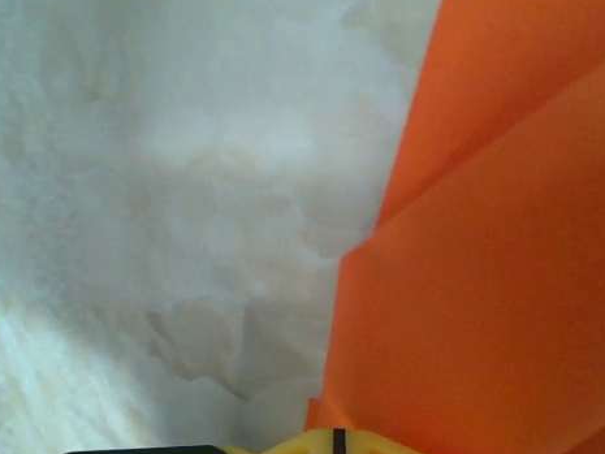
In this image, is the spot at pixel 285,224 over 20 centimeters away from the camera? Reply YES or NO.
NO.
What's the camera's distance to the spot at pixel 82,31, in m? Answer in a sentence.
Relative to the camera, the spot at pixel 82,31 sits at a depth of 0.151 meters.
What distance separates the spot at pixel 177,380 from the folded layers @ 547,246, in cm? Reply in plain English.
Straight-line distance, the spot at pixel 177,380 to the folded layers @ 547,246: 12.2 centimeters.
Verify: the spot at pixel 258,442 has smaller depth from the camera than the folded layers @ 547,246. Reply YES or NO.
NO.
